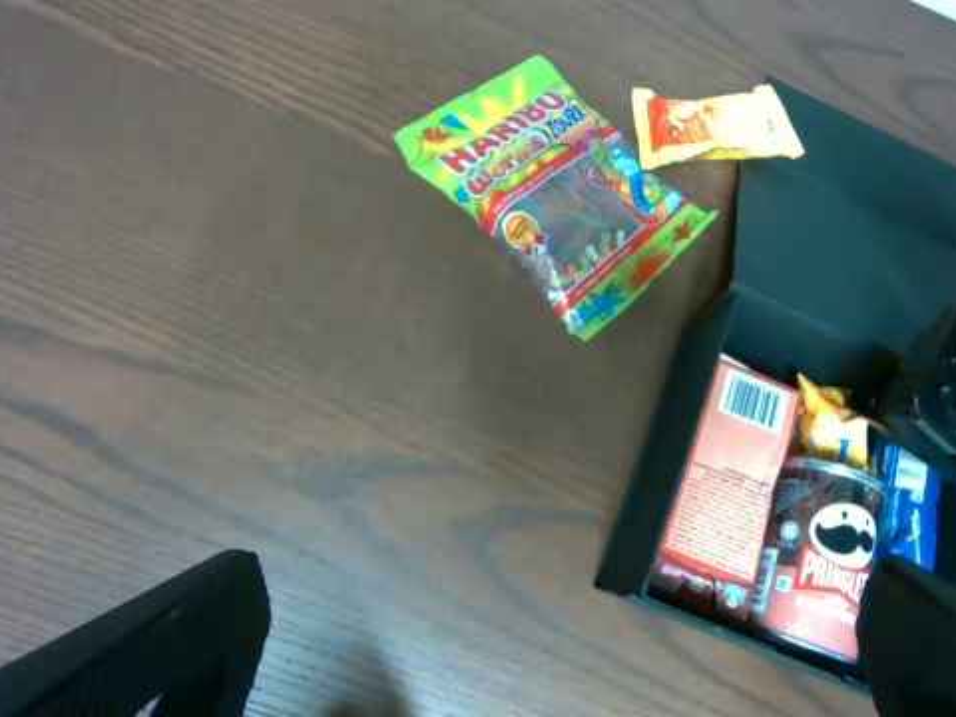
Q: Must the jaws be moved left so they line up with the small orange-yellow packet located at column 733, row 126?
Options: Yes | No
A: No
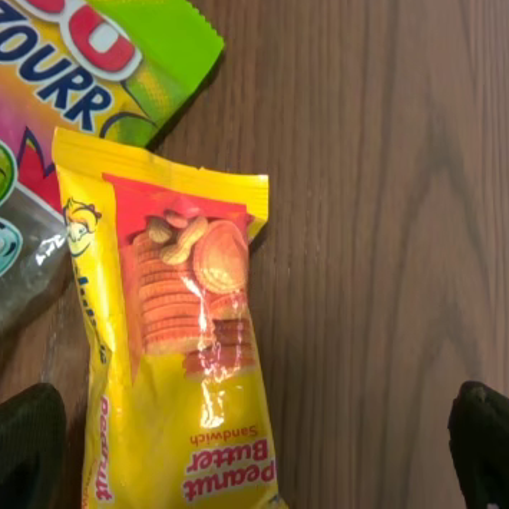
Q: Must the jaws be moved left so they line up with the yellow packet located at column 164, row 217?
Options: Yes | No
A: Yes
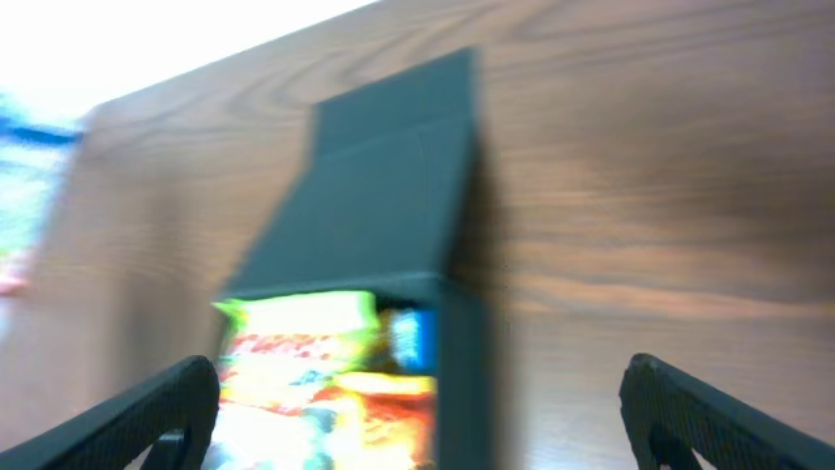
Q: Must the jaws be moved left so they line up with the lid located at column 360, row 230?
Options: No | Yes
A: Yes
